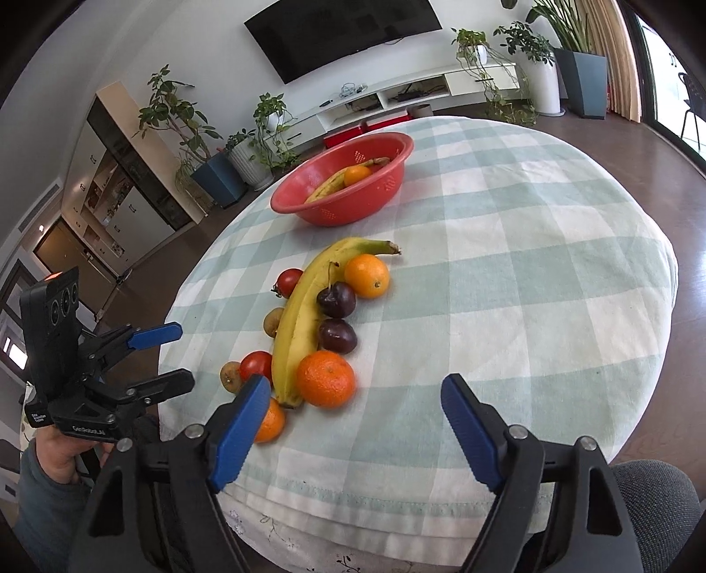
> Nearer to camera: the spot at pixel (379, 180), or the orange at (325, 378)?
the orange at (325, 378)
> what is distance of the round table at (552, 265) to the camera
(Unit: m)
around 0.167 m
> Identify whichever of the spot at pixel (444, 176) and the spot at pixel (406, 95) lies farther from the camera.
the spot at pixel (406, 95)
